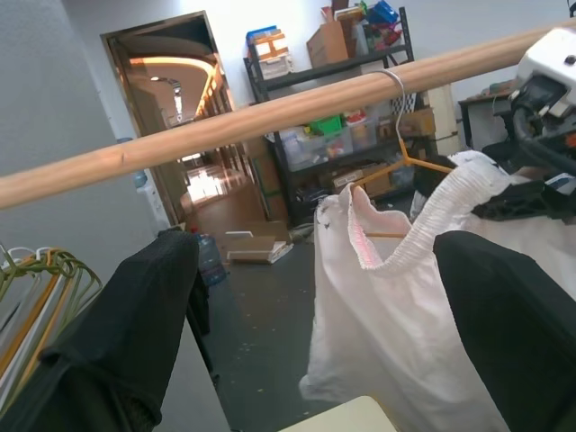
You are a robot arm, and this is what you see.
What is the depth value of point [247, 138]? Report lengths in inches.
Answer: 10 inches.
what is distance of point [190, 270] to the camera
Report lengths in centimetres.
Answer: 9 centimetres.
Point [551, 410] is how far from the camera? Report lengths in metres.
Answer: 0.06 metres.
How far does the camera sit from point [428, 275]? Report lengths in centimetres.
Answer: 37 centimetres.
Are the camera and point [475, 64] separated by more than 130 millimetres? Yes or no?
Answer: Yes.
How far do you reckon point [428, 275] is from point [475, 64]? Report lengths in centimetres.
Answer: 21 centimetres.
